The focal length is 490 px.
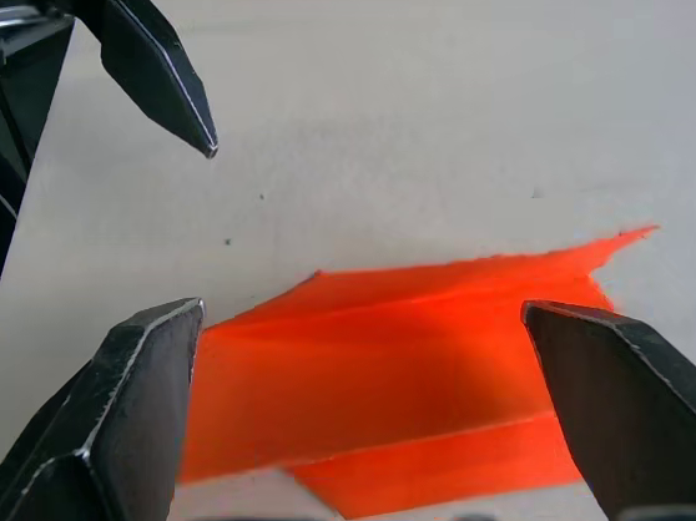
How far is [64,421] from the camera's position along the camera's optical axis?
6.0cm

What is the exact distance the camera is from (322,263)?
0.563 ft

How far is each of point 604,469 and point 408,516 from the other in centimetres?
5.4

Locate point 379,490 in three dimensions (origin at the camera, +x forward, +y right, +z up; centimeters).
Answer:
(12.0, 0.8, -5.6)

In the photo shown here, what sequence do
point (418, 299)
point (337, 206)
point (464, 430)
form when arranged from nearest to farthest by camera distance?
point (464, 430) < point (418, 299) < point (337, 206)

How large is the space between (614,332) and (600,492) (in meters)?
0.027

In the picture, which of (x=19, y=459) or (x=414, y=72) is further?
(x=414, y=72)

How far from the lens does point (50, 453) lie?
0.056 metres

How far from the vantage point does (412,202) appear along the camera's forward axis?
0.185 metres

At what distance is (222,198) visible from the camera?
0.631ft

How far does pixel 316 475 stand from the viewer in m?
0.122

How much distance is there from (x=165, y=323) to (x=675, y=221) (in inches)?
6.57

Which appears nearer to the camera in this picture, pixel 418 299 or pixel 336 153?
pixel 418 299

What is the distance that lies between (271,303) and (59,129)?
0.450 ft

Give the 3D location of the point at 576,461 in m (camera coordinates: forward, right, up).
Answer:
(0.087, 0.041, -0.036)

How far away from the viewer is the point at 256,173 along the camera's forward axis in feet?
0.656

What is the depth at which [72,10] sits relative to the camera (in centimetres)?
14.4
